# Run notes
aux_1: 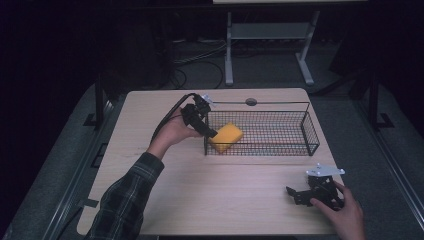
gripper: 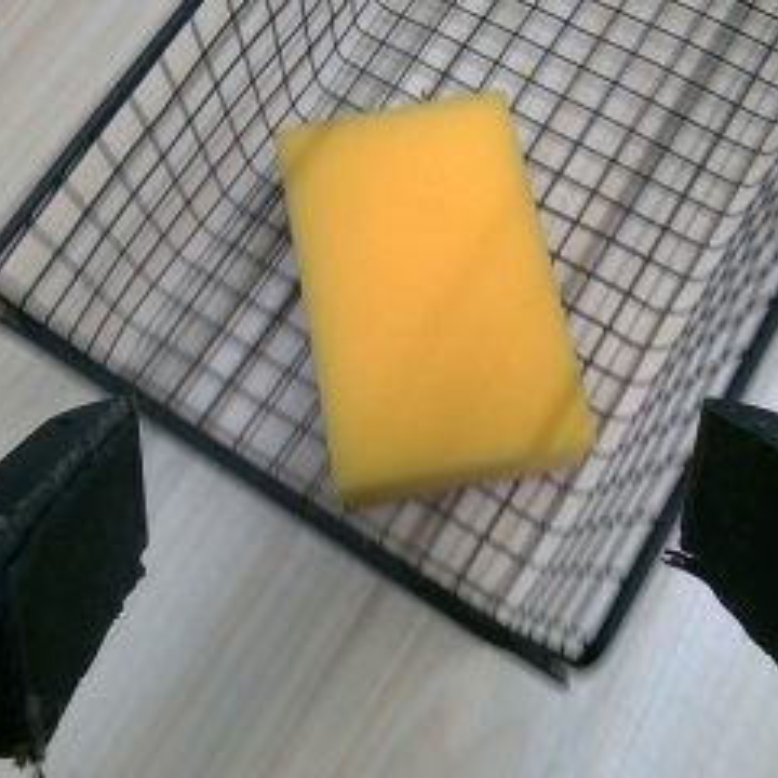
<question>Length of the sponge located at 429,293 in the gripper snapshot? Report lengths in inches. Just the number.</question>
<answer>4.2</answer>
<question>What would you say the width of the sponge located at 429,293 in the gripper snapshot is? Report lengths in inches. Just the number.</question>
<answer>2.6</answer>
